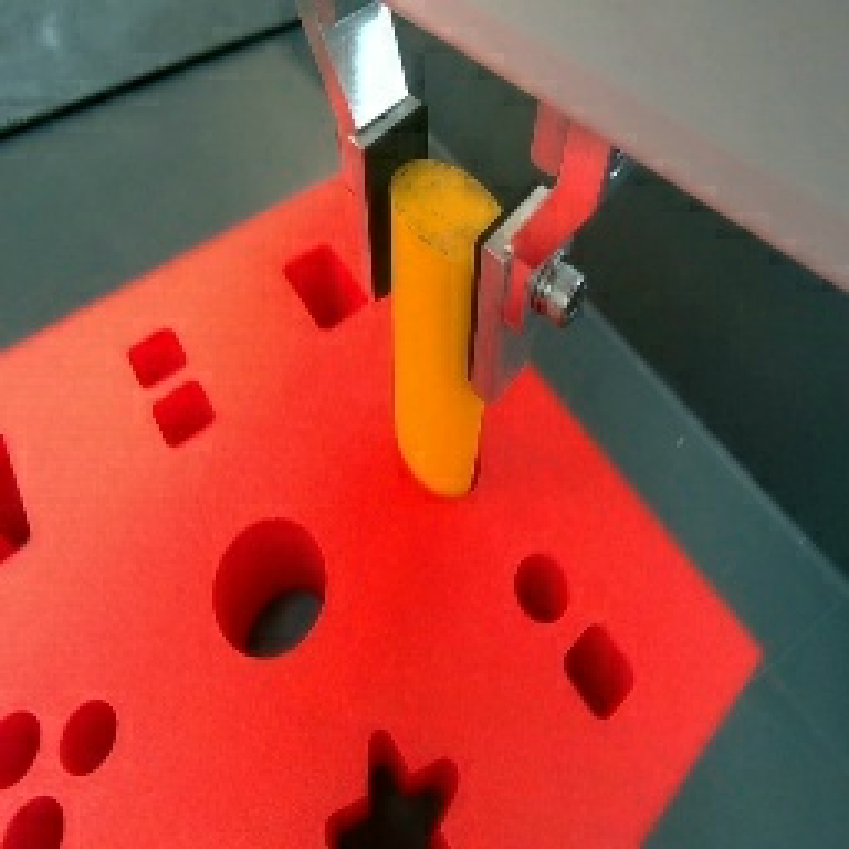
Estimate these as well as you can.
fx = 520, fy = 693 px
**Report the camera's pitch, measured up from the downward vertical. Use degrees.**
~34°.

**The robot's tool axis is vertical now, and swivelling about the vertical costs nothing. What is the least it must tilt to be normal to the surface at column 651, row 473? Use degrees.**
~0°.

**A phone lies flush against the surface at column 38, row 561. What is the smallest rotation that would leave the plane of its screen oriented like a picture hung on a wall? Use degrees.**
~90°.

